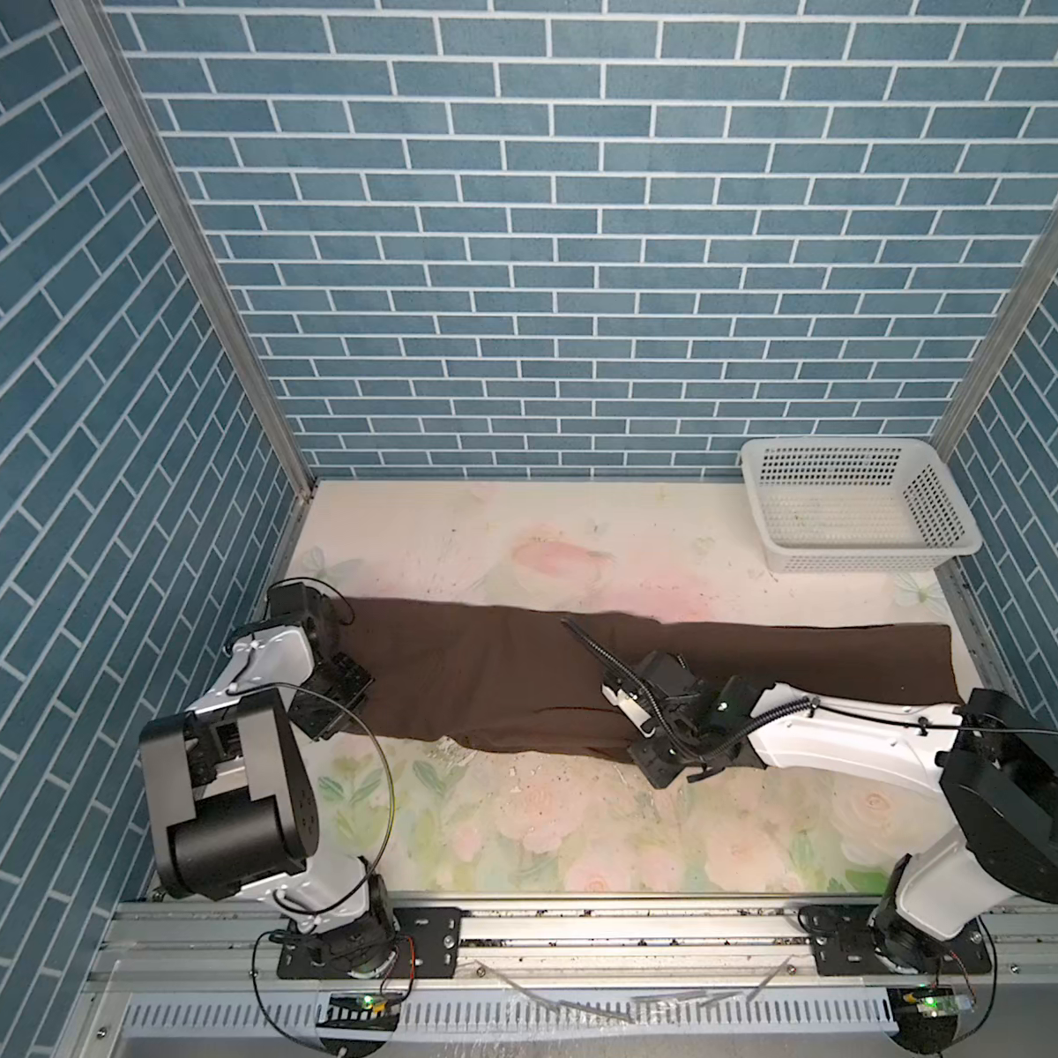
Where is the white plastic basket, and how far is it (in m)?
(851, 504), 1.202 m
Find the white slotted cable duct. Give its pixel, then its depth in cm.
(762, 1013), 71.5 cm
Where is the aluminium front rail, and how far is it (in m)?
(670, 949), 0.761 m
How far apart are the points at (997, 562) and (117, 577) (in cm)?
126.5
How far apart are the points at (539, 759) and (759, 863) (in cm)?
31.2
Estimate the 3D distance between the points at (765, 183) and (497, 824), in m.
0.907
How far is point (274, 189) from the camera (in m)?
0.858
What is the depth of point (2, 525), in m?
0.621
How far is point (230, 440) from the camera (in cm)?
102.9
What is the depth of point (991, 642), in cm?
107.5
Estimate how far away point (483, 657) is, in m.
0.968
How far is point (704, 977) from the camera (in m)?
0.737
